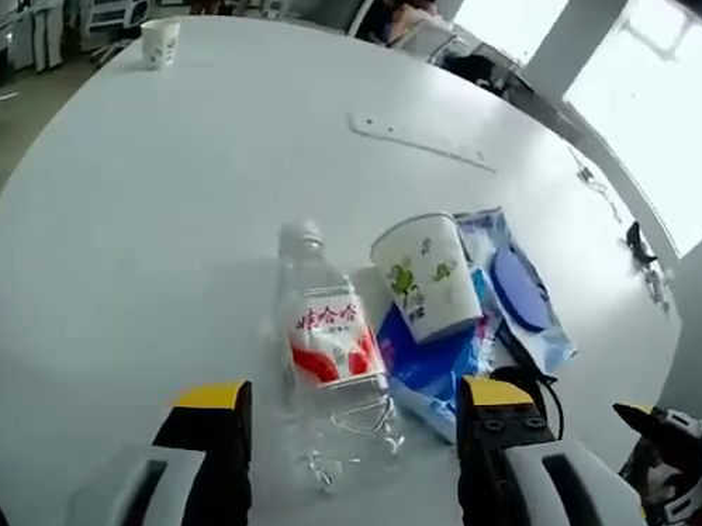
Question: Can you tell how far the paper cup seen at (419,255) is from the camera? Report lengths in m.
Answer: ~0.200 metres

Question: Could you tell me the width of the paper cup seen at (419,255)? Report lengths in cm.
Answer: ~5.5 centimetres

